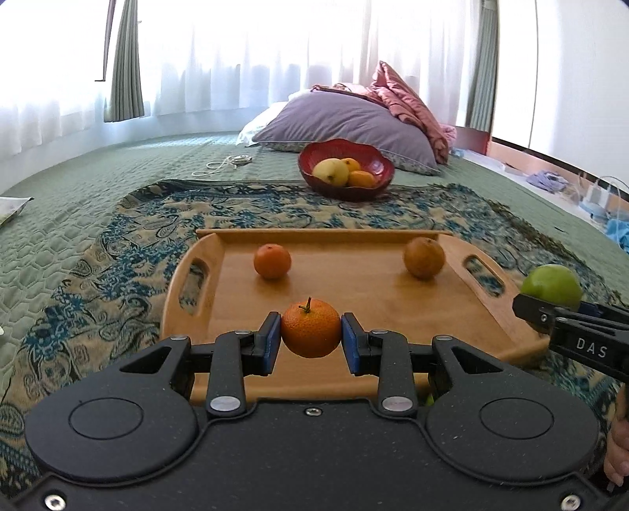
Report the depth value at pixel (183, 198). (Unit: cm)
about 53.8 cm
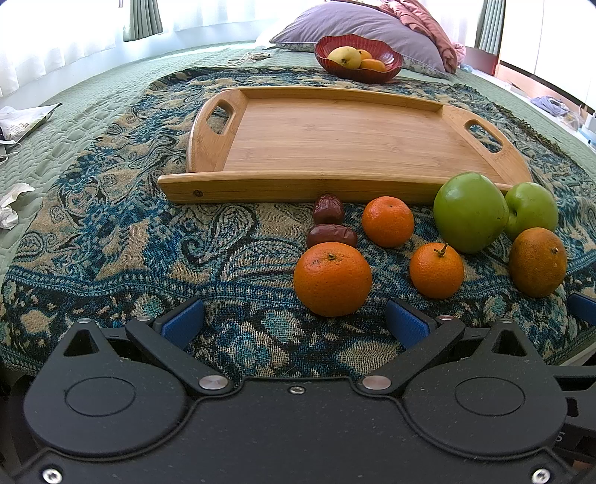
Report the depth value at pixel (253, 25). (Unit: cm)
about 130.5 cm
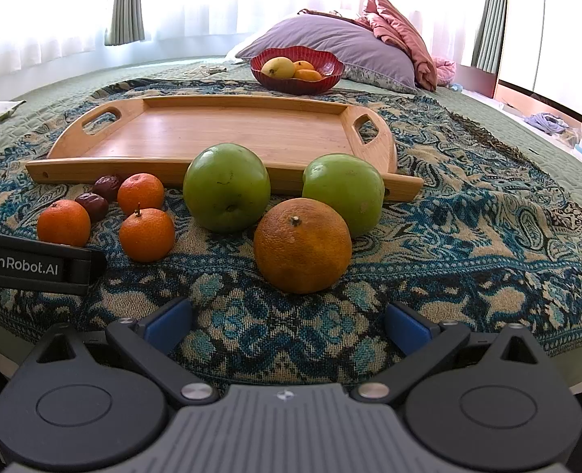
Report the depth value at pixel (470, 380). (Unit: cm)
about 5.4 cm
